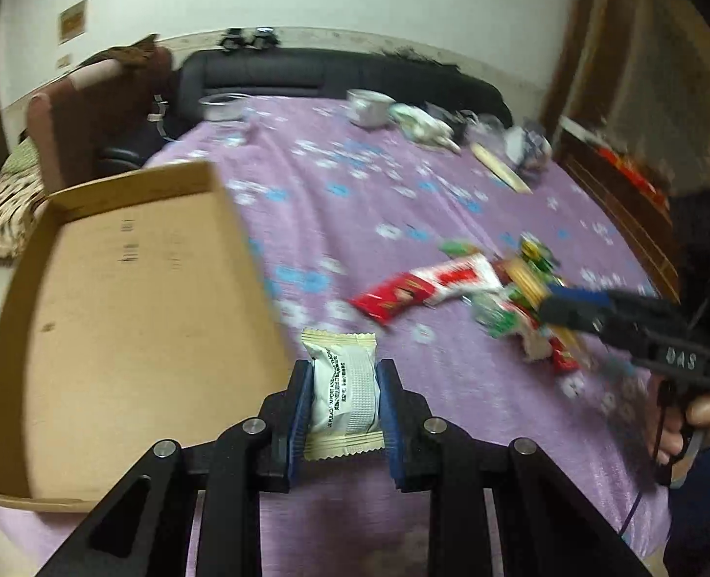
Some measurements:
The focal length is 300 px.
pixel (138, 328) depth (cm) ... 15.9
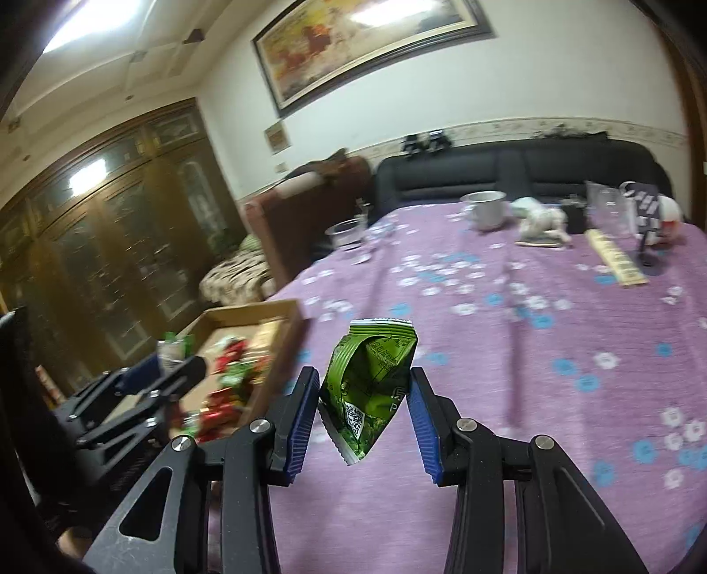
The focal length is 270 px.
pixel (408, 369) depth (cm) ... 11.4
